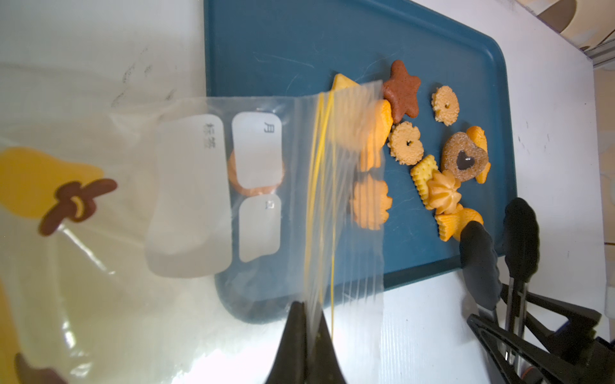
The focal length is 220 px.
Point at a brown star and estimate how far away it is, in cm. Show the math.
Pixel: (400, 88)
Edges: (399, 122), (403, 63)
Apparent size = sqrt((403 - 399)**2 + (122 - 63)**2) = 59 px
Actual size ~ 5.2 cm
Distance from the camera = focal length * actual size / apparent size = 220 * 5.2 / 59 = 19.4 cm
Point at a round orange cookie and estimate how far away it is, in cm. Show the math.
Pixel: (404, 144)
Edges: (400, 123), (409, 164)
Apparent size = sqrt((409 - 400)**2 + (164 - 123)**2) = 42 px
Actual size ~ 3.9 cm
Distance from the camera = focal length * actual size / apparent size = 220 * 3.9 / 42 = 20.4 cm
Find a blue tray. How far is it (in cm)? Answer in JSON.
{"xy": [278, 45], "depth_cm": 17.1}
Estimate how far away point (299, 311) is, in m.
0.08
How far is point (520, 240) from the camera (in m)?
0.23
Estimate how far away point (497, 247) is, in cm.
27.9
